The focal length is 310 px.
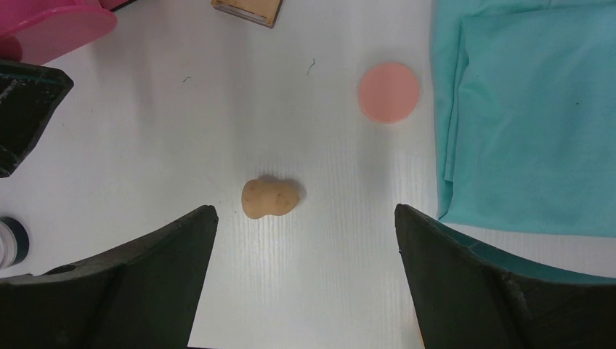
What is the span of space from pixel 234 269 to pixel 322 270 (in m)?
0.097

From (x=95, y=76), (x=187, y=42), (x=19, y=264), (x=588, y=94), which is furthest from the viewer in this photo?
(x=19, y=264)

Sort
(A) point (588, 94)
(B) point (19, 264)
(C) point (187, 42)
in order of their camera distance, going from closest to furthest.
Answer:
(A) point (588, 94), (C) point (187, 42), (B) point (19, 264)

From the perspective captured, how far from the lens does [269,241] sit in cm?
33.5

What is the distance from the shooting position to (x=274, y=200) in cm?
29.6

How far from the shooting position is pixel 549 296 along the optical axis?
55 mm

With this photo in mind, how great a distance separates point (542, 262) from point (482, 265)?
0.280 meters

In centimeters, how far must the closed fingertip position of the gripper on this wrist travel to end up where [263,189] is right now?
15.5

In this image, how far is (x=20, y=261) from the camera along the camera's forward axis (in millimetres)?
394

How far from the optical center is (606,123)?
254 millimetres

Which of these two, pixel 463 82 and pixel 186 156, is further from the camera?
pixel 186 156

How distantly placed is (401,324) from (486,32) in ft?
0.924

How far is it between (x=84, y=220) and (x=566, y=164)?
0.503m

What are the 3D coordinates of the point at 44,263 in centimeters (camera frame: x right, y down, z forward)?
(-32.8, 11.0, 39.0)

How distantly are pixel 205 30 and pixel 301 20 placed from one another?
10.3 cm

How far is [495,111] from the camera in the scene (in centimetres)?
26.9

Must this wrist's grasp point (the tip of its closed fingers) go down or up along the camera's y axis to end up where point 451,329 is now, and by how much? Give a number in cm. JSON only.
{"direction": "down", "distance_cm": 2.9}

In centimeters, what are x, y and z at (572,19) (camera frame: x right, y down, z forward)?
(21.5, -12.6, 25.2)

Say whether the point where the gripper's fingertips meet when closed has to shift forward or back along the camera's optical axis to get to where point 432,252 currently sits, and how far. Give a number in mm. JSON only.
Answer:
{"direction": "back", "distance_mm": 44}

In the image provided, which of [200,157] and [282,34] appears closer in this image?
[282,34]

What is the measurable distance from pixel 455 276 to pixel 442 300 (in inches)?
0.57

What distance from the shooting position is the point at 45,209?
0.383m

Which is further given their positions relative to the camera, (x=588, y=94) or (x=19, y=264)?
(x=19, y=264)

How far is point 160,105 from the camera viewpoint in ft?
1.125

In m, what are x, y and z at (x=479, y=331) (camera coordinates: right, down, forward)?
(0.043, 0.039, 0.077)

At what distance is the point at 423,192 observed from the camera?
0.991 ft

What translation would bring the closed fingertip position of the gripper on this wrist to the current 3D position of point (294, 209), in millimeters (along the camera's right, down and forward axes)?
(-11, 18, 177)
